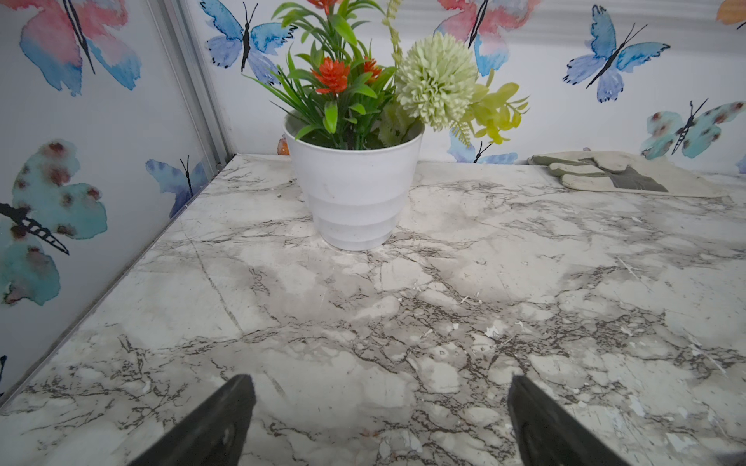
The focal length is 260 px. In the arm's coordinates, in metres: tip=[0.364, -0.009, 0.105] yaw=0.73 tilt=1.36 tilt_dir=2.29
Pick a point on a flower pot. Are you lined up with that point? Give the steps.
Flower pot: pixel (356, 185)
Spot straight below the gripper: (371, 464)
Offset right in the picture ≈ -0.015 m
Offset up in the picture ≈ 0.149 m
Picture right, in the arm's axes = (cos(yaw), sin(yaw)) = (cos(0.73), sin(0.73)) = (0.745, 0.667)
Picture up, in the arm's axes = (-sin(yaw), cos(yaw)) = (-0.667, 0.745)
Move = offset right × picture right + offset up × picture up = -0.015 × (0.745, 0.667) + 0.149 × (-0.667, 0.745) = (-0.111, 0.101) m
New position = tip + move = (0.364, -0.009) + (-0.111, 0.101) = (0.253, 0.092) m
Distance to move = √((-0.111)² + 0.101²) = 0.150 m
Lined up (within 0.02 m)? 0.150 ≥ 0.02, so no
